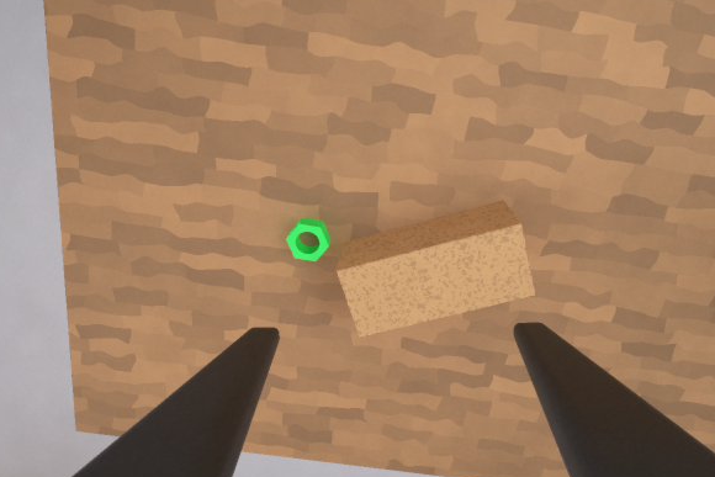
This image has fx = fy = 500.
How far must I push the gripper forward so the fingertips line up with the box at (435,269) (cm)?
Around 25.0 cm
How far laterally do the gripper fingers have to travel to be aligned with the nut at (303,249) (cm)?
Left by 7.6 cm
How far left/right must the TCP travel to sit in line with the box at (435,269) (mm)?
Right by 35 mm
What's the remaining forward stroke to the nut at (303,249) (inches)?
Around 11.9 in
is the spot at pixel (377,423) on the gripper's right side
Nope
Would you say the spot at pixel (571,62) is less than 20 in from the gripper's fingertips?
Yep
